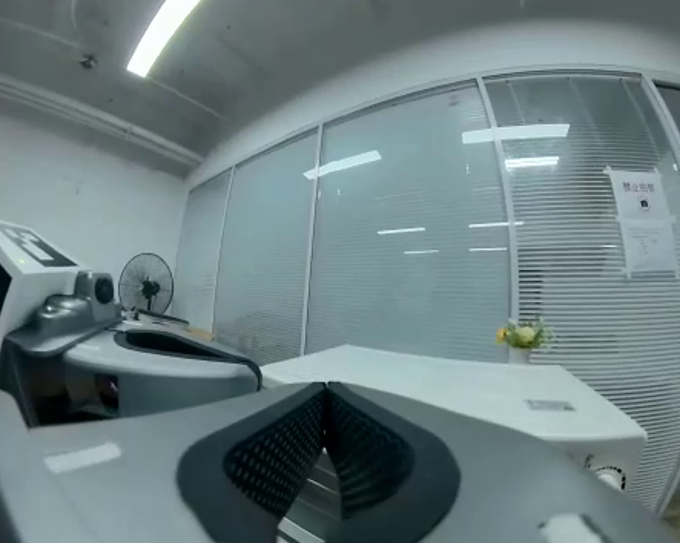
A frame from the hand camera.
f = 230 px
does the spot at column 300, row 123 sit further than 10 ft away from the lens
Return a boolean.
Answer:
False
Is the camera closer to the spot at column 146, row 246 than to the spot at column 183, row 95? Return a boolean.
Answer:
False
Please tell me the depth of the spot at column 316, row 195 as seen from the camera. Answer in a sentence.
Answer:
Along the camera's viewing axis, the spot at column 316, row 195 is 4.9 ft out.
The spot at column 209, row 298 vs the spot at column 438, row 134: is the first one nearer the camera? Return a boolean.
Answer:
False
